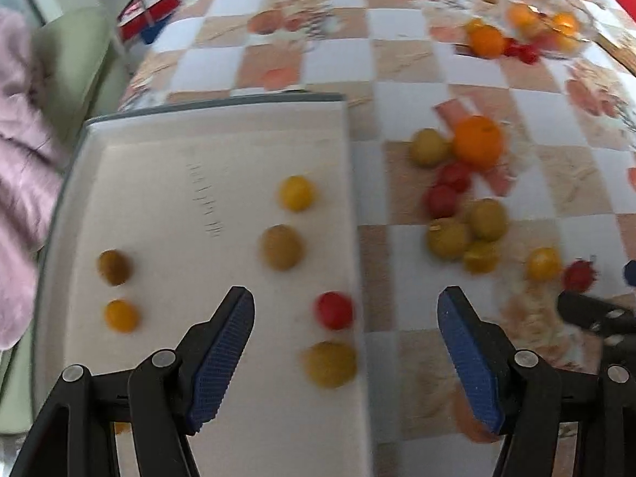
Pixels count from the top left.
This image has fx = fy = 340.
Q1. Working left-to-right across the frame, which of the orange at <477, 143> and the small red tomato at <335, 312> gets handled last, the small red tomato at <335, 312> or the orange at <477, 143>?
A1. the orange

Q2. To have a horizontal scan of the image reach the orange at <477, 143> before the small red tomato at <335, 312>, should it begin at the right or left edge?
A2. right

